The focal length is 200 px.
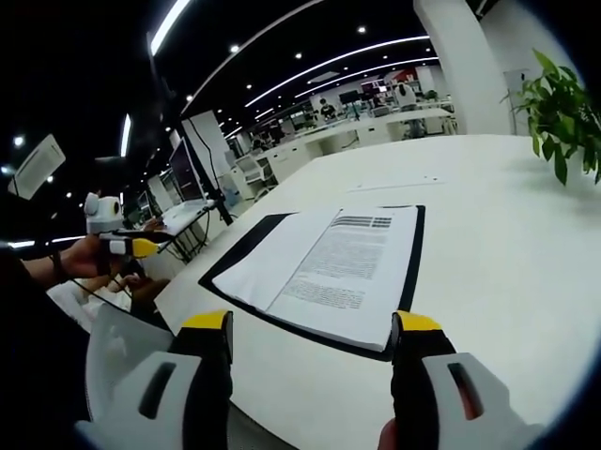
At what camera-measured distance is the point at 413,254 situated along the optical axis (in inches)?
10.80

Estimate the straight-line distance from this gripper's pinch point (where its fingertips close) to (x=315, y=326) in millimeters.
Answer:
121

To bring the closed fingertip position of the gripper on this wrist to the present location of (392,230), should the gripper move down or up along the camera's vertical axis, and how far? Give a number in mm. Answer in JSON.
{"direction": "up", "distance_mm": 60}

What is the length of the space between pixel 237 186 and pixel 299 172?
116.62 inches

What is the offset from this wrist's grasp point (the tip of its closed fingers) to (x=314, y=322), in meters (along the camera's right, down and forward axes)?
(0.004, 0.059, 0.110)

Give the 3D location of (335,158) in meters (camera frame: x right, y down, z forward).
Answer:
(0.151, -0.380, 1.015)

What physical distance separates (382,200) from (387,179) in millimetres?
135

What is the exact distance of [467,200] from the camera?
12.57 inches

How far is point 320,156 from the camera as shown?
293.2 cm

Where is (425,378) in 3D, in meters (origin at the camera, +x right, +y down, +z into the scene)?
(0.057, 0.072, 0.062)

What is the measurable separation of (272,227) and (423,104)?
4.912m

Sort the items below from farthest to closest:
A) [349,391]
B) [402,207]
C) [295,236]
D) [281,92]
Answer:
[281,92] > [295,236] > [402,207] > [349,391]

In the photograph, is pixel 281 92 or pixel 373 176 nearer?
pixel 373 176

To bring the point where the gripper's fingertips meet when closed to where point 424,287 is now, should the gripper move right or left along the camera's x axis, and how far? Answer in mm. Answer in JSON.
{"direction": "right", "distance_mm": 150}

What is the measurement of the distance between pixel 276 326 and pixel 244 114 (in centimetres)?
618.8

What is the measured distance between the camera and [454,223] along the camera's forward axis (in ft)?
0.941

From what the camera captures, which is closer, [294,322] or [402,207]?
[294,322]

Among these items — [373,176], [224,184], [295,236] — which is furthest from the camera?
[224,184]

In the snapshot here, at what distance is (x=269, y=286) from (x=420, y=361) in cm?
29.0

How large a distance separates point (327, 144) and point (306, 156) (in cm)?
106.0

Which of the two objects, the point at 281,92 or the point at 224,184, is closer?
the point at 224,184

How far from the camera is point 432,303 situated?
198 mm

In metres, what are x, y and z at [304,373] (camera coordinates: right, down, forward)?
(-0.003, 0.168, 0.187)

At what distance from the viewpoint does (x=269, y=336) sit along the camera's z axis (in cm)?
25.3

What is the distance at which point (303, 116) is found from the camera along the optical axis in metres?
5.123

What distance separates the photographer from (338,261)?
32.2cm

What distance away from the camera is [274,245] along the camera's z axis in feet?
1.522
